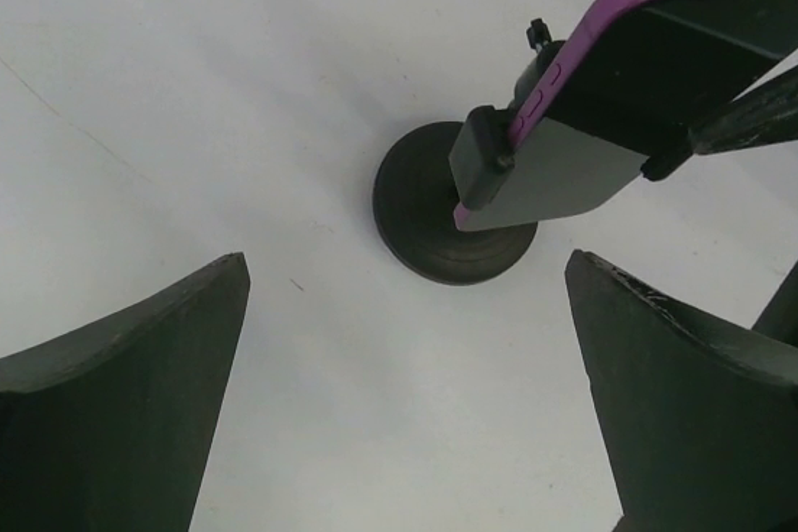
Prompt: In Hebrew reading order, which of the phone or the black round disc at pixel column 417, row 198 would be read last?
Response: the black round disc

Prompt: If you cropped rows off the top of the photo one at a time, which of the phone or the black round disc would disappear first?
Response: the phone

Prompt: From the camera's perspective, if the gripper moves sideways to knock the phone aside, is the gripper side farthest from the phone its left or right?
Response: left

Prompt: Looking from the bottom of the picture upward, is the phone seen earlier than the black round disc?
Response: no

Prompt: With view-space z negative in front of the camera, would the phone or the black round disc have a z of smaller magnitude? Answer the black round disc or the phone.
Response: the phone

